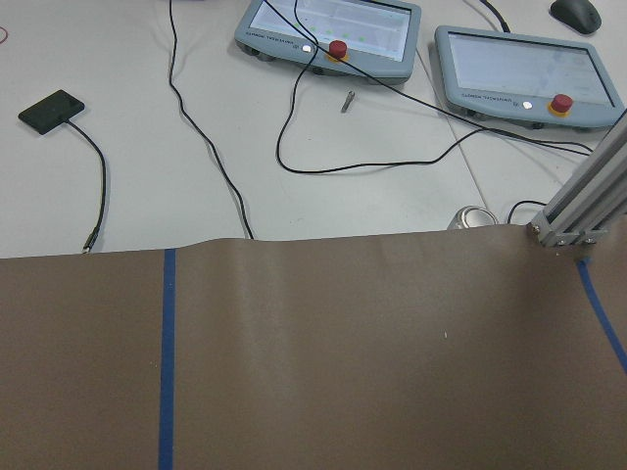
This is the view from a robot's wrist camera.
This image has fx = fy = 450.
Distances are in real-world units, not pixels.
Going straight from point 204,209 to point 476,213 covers thirty-four centimetres.
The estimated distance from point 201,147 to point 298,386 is thirty-nine centimetres.
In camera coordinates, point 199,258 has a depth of forty-one centimetres.
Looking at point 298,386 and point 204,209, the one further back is point 204,209.
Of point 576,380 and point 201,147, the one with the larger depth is point 201,147.
